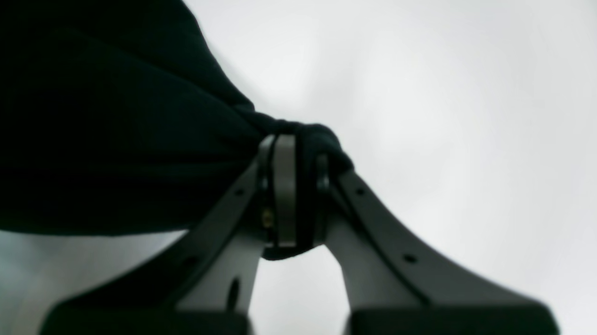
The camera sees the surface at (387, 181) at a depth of 22.9 cm.
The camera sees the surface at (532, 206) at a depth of 24.9 cm.
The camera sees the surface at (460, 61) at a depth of 25.1 cm.
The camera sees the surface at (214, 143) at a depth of 16.0 cm.
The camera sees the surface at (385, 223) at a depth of 7.0 cm.
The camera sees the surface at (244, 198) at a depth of 8.3 cm.
